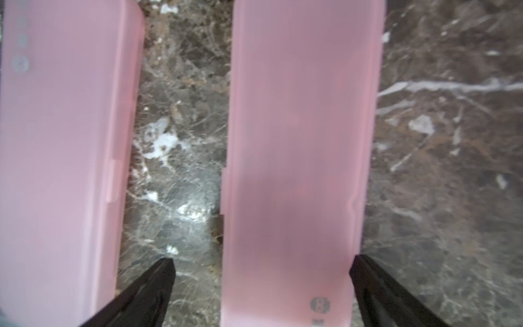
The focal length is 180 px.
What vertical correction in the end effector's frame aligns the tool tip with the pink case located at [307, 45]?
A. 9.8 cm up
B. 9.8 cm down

A.

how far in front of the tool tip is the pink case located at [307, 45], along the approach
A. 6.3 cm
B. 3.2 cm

A.

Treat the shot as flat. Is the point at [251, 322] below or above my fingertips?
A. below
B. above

A.

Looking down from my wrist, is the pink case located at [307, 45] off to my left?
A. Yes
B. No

B.

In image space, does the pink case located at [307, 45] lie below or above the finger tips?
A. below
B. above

B.

